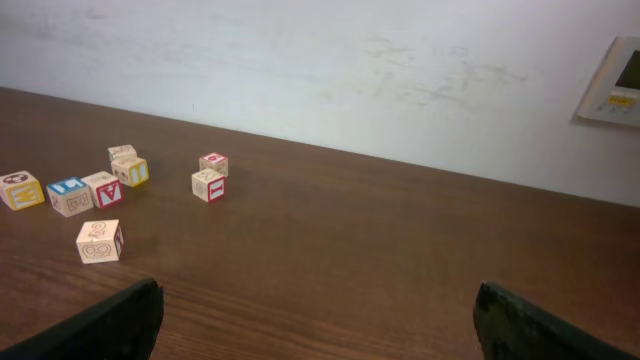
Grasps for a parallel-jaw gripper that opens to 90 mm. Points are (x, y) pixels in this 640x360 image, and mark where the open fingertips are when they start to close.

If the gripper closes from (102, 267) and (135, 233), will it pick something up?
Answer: Yes

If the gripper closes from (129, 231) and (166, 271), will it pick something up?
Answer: No

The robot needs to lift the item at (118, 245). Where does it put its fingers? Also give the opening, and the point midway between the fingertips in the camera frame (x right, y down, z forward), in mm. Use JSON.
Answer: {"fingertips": [[71, 250], [133, 246]], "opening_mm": 54, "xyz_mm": [-214, 69, 321]}

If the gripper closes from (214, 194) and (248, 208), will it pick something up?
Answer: No

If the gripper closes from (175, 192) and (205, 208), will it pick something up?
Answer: No

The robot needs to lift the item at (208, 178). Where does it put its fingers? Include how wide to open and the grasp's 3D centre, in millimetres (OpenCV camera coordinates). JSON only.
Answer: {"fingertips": [[180, 195], [235, 186]], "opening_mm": 73, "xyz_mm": [-145, 16, 437]}

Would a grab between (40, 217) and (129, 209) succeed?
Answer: No

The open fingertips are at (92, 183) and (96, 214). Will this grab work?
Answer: Yes

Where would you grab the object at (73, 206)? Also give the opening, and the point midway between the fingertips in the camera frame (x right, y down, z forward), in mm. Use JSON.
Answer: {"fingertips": [[41, 209], [129, 190]], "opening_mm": 89, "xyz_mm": [-274, 25, 386]}

